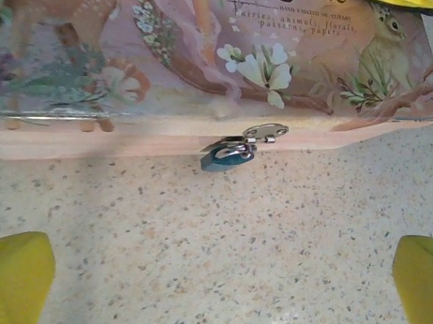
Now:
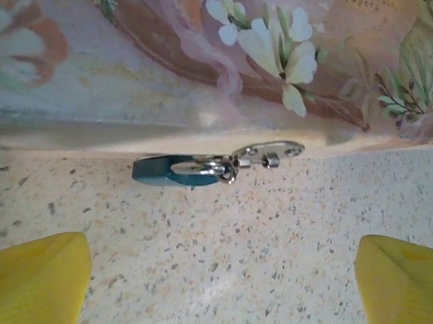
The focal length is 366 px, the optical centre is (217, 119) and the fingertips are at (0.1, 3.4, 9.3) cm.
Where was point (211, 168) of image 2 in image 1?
[236, 149]
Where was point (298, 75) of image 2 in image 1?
[278, 84]
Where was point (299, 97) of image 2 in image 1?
[279, 97]
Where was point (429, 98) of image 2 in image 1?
[387, 90]
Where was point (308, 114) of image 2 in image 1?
[286, 107]
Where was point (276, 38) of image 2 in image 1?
[261, 64]
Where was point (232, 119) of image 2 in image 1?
[236, 112]
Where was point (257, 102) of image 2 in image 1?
[251, 102]
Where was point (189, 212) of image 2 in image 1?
[233, 199]
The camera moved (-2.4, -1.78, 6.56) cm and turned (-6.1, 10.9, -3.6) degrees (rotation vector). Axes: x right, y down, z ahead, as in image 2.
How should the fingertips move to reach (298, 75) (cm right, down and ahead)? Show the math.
Same point in image 1: (278, 84)
Lens distortion: small
With the camera's turn undone = (278, 84) rotated by (6.1, -10.9, 3.6) degrees = (211, 47)
Parallax in x = 211 − 298 = -87 px
Pixels from centre = 211 − 217 = -6 px
Depth = (focal length × move right − pixels from centre × move ahead) / parallax = (366 × (-2.4) − (-6) × 6.56) / (-87) = (-878.4 − (-39.36)) / (-87) = -839.04 / (-87) = 9.6 cm
Right of the camera = (x − centre x) × depth / focal length = (298 − 217) × 9.6 / 366 = 2.1 cm
Down from the camera = (y − centre y) × depth / focal length = (75 − 119) × 9.6 / 366 = -1.2 cm
From the fingertips = (right, down, depth) − fingertips = (2.1, -1.2, 9.6) − (0.1, 3.4, 9.3) = (2.0, -4.6, 0.3) cm
Between the fingers? no
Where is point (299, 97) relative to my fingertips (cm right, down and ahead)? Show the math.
Same point in image 1: (279, 97)
Lens distortion: small
With the camera's turn undone = (279, 97) rotated by (6.1, -10.9, 3.6) degrees = (212, 60)
Parallax in x = 212 − 299 = -87 px
Pixels from centre = 212 − 217 = -5 px
Depth = (focal length × move right − pixels from centre × move ahead) / parallax = (366 × (-2.4) − (-5) × 6.56) / (-87) = (-878.4 − (-32.8)) / (-87) = -845.6 / (-87) = 9.7 cm
Right of the camera = (x − centre x) × depth / focal length = (299 − 217) × 9.7 / 366 = 2.2 cm
Down from the camera = (y − centre y) × depth / focal length = (97 − 119) × 9.7 / 366 = -0.6 cm
From the fingertips = (right, down, depth) − fingertips = (2.2, -0.6, 9.7) − (0.1, 3.4, 9.3) = (2.1, -4.0, 0.4) cm
Between the fingers? no
